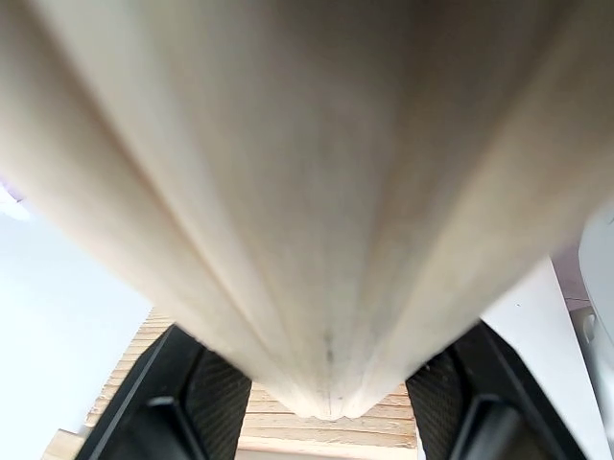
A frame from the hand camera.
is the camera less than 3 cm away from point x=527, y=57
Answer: Nope
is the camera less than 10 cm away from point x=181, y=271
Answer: Yep
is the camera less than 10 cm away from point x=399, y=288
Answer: Yep
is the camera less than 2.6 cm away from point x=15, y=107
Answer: Nope
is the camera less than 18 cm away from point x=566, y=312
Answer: Nope
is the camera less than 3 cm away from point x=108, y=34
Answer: Nope
